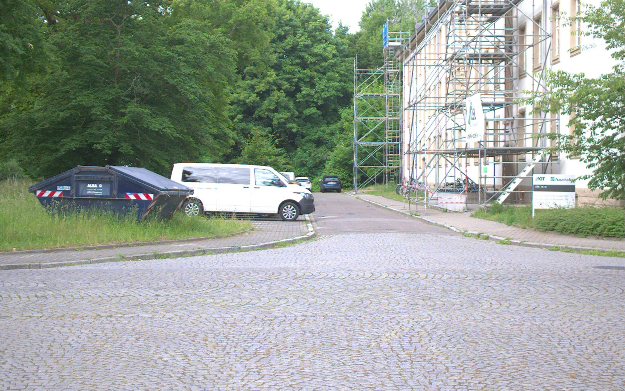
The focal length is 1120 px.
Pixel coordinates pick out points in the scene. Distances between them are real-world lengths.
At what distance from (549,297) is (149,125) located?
158 feet

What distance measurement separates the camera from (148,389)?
784 centimetres

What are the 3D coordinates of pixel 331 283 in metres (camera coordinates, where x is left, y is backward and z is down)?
(-0.28, -15.17, 1.24)

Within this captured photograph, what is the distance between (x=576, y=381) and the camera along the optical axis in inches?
323

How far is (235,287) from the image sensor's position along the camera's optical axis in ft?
47.7

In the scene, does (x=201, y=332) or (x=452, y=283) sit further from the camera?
(x=452, y=283)

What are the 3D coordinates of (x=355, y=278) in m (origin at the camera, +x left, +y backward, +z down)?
(-0.63, -15.74, 1.22)

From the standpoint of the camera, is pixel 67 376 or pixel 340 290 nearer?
pixel 67 376

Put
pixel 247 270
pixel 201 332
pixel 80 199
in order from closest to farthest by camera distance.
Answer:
pixel 201 332
pixel 247 270
pixel 80 199

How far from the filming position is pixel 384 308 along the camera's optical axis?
1257 cm

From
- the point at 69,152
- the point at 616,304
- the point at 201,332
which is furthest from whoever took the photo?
the point at 69,152

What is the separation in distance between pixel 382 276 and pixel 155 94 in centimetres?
4316

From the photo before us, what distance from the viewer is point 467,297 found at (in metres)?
13.7

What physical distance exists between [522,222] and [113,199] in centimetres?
1250

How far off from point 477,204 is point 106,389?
36111 millimetres

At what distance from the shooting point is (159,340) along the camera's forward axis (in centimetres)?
1007

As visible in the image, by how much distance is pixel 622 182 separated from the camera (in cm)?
3035

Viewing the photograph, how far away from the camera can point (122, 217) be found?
1005 inches

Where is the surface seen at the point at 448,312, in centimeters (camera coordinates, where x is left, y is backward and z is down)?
(-152, -1228, 133)

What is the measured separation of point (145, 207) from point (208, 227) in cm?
186

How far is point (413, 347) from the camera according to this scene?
968cm

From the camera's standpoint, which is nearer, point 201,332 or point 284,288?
point 201,332

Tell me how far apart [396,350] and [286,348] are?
95cm
